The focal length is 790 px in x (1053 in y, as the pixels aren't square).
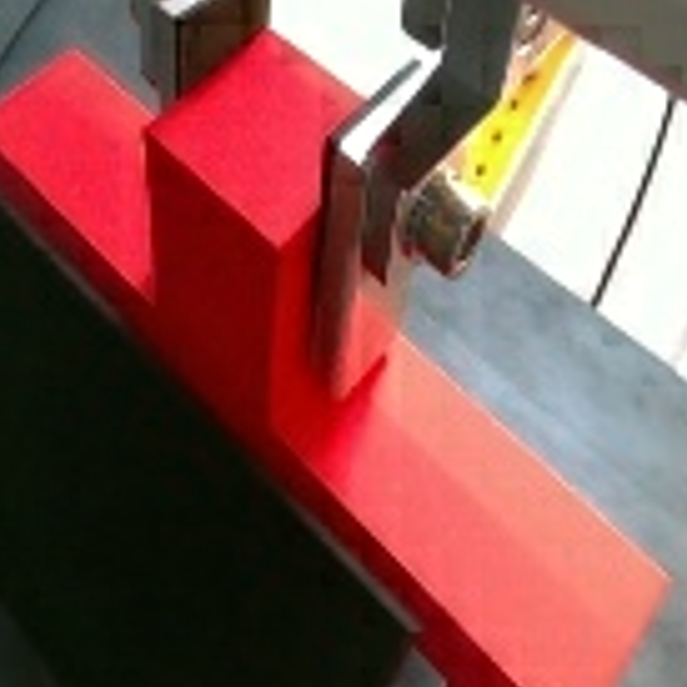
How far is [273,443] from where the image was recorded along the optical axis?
5.46 inches

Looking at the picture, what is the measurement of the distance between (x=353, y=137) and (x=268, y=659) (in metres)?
0.064

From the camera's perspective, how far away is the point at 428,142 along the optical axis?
11.3 cm

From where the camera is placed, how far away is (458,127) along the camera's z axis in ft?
0.366

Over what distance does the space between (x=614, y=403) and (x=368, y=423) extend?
319mm

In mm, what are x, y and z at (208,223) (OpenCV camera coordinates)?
(-22, -14, 126)

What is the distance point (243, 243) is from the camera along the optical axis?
12.2cm

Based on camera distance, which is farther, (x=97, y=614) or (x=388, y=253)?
(x=97, y=614)

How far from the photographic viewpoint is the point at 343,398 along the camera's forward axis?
0.141 metres

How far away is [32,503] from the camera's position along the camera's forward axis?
0.482 ft

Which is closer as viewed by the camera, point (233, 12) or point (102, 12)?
point (233, 12)

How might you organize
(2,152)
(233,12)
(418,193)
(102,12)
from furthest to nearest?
(102,12) > (2,152) > (233,12) > (418,193)

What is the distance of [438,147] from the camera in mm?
112

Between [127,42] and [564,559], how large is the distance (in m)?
0.492

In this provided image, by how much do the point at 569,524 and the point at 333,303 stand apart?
0.051 metres

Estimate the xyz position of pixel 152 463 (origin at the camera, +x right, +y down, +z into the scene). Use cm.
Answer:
(-3.5, 1.6, 14.0)

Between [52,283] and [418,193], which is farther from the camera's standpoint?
[52,283]

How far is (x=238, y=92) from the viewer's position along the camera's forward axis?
13.4 cm

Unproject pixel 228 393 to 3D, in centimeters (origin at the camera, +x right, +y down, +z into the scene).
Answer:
(-2.1, 0.7, 14.1)

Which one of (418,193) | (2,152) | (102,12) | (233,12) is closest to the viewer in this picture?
(418,193)

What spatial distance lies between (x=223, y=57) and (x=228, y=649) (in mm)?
77

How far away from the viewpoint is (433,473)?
0.141 meters

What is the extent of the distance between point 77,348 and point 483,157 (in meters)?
0.439
